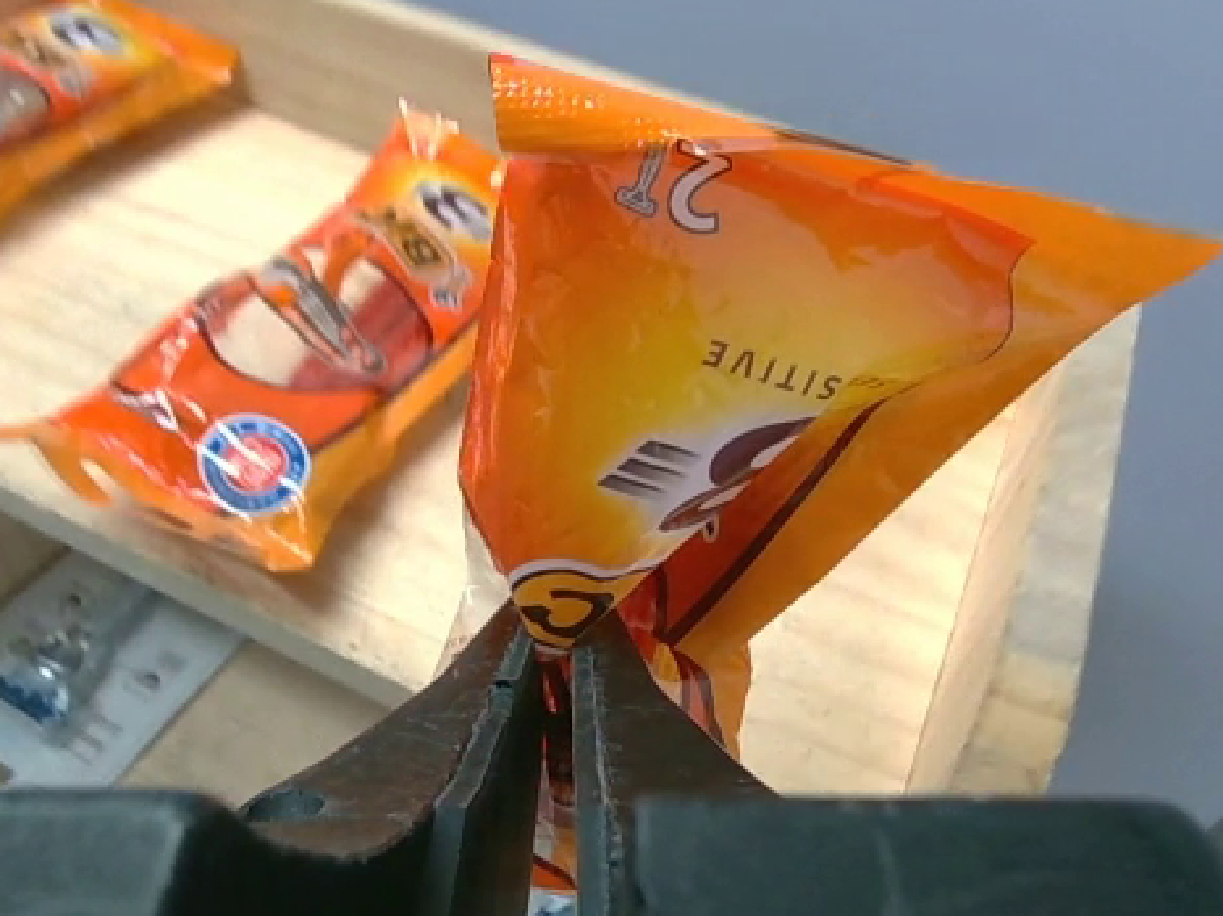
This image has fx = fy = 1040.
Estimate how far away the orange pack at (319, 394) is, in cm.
25.6
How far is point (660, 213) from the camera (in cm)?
9.7
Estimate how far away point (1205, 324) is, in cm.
42.4
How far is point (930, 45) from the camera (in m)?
0.426
